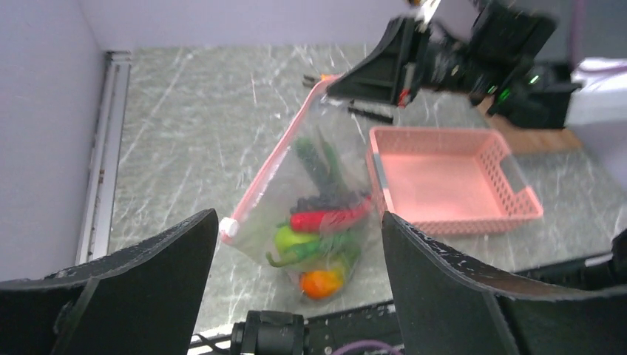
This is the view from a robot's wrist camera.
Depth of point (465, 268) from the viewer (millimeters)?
83
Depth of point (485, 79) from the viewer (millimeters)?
372
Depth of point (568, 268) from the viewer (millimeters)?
604
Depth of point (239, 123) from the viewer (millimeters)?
700
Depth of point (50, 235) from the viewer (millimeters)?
470
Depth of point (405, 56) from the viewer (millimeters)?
362
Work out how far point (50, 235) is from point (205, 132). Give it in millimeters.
319
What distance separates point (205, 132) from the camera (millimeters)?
673
